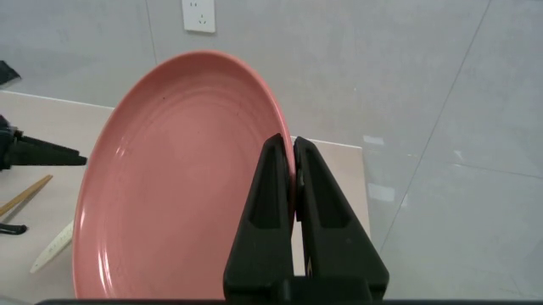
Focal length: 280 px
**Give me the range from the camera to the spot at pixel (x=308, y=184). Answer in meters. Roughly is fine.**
0.09

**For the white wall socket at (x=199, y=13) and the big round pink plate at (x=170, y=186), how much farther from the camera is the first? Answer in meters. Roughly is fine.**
0.51

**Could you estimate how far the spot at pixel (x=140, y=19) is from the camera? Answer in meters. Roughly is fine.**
0.74

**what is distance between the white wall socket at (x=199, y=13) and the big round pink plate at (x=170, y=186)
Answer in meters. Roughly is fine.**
0.64

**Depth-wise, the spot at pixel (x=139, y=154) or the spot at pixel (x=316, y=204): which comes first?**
spot at pixel (x=316, y=204)

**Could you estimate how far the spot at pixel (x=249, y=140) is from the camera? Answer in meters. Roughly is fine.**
0.14

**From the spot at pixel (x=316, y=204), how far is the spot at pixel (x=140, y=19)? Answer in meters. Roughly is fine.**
0.84

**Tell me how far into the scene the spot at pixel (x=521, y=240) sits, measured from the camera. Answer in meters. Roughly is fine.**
0.82

